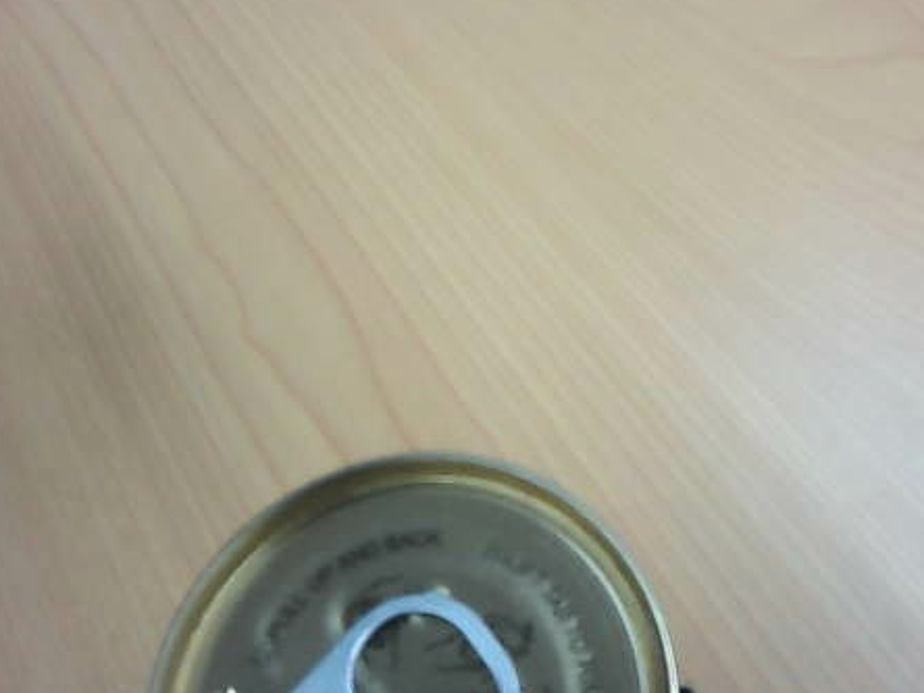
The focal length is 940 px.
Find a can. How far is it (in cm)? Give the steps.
Location: (477, 533)
Endpoints: (159, 660), (673, 660)
Span in pixels = 673 - 159 = 514 px
Physical span ≈ 5.3 cm
Distance = focal length × physical span / span in pixels = 940 × 5.3 / 514 = 9.7 cm
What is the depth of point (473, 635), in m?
0.10
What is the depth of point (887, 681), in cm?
19.0
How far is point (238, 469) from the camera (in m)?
0.23
